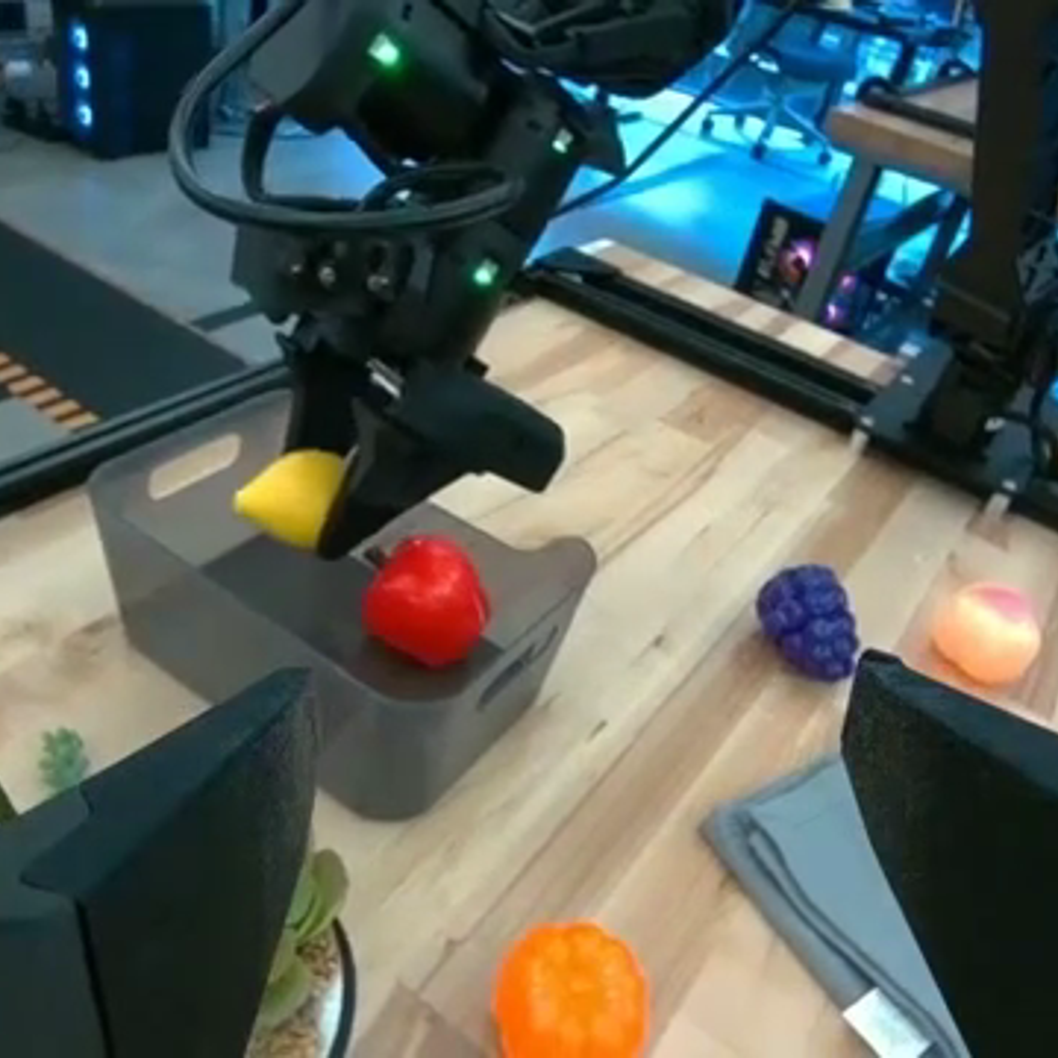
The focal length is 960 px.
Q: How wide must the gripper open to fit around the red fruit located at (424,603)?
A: 0.054 meters
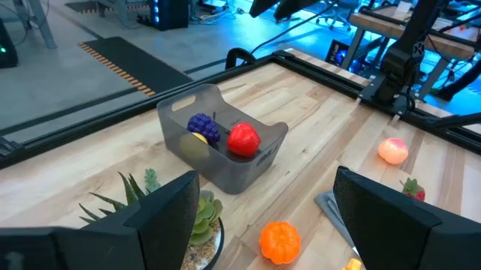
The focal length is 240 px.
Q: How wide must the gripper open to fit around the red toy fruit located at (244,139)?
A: 0.054 meters
